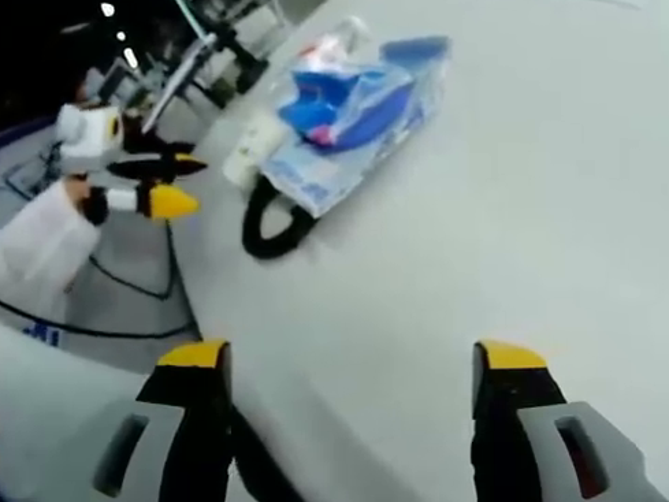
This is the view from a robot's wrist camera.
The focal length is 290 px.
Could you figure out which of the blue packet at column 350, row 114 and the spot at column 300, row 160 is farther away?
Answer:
The spot at column 300, row 160 is farther.
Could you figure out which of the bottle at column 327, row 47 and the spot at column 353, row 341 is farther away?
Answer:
The bottle at column 327, row 47 is farther.
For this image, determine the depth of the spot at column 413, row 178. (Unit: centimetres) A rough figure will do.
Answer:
Looks like 20 centimetres.
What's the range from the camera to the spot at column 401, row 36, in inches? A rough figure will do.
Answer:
I'd say 11 inches.
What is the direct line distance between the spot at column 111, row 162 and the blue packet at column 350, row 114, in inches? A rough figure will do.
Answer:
Straight line: 11 inches.
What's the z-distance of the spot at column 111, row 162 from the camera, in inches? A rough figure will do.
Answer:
10 inches from the camera.
